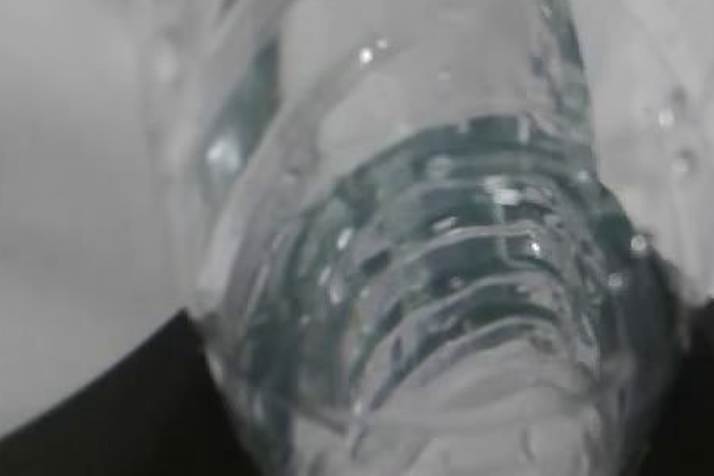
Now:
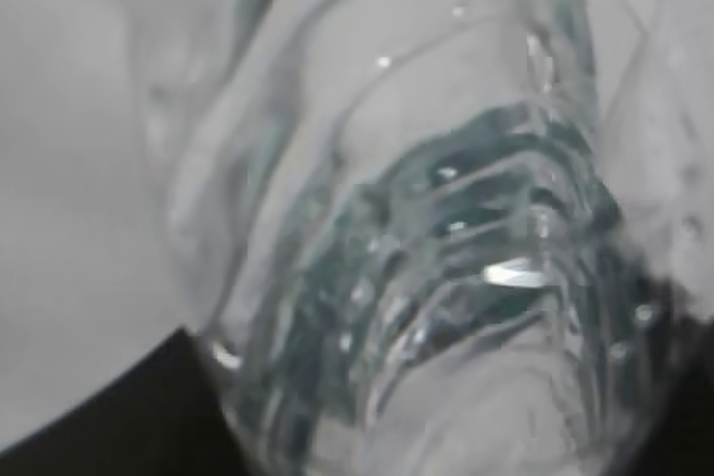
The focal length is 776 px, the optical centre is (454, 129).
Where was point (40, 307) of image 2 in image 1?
hidden
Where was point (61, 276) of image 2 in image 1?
hidden
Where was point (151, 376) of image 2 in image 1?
on the gripper
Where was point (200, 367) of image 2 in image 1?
on the gripper
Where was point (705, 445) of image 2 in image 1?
on the gripper
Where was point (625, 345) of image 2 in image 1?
on the gripper
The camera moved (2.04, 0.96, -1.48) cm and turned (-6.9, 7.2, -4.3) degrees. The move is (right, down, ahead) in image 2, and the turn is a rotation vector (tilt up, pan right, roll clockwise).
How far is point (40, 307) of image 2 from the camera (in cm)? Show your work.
In image 1: hidden, so can't triangulate
Depth by eye: about 22.4 cm
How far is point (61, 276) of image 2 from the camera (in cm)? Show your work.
In image 1: hidden, so can't triangulate
Depth by eye: about 22.6 cm
